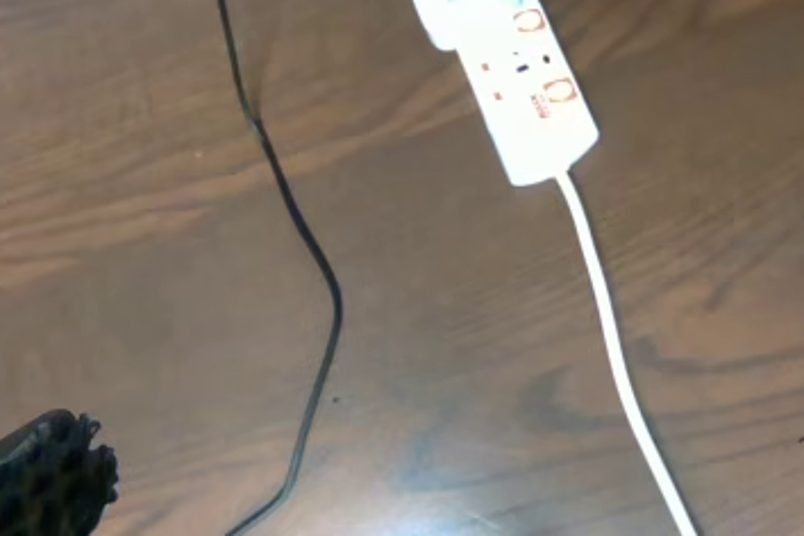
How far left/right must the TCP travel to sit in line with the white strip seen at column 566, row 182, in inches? It's 3.3 inches to the right.
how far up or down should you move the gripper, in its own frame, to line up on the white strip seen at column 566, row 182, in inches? Shift 5.3 inches down.
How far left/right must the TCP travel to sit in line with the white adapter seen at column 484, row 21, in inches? It's 1.1 inches to the right.
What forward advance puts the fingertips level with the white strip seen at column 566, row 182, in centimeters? That'd be 37.4 centimeters.
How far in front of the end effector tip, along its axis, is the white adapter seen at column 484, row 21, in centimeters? About 40.7 centimeters along the axis.
